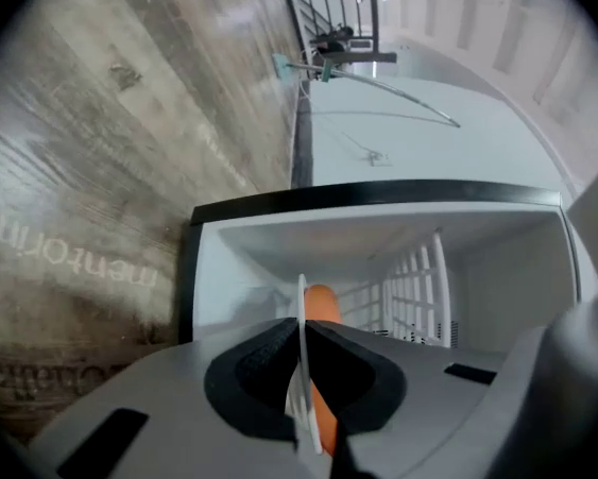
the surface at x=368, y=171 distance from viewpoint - 56.2 cm.
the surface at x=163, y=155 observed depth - 12.4 cm.
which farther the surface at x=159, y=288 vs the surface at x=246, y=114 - The surface at x=246, y=114.
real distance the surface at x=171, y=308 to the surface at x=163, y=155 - 15.6 cm.
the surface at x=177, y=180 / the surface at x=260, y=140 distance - 27.8 cm.
